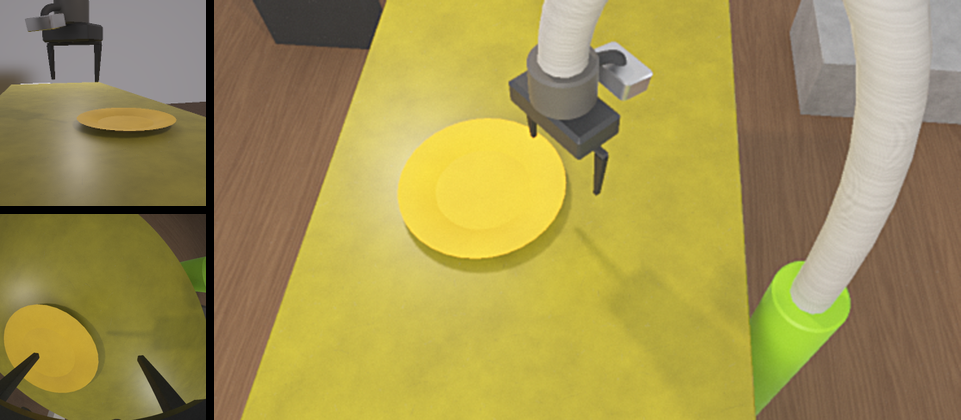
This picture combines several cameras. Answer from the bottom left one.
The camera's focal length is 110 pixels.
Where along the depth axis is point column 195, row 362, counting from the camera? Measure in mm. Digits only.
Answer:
252
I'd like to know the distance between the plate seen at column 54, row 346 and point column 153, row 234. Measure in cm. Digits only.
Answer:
29.3
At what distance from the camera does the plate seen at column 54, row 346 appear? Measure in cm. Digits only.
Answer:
20.2
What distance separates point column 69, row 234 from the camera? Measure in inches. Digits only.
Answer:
6.2
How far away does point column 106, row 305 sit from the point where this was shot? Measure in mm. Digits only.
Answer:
193
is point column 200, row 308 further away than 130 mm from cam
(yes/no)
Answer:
Yes.
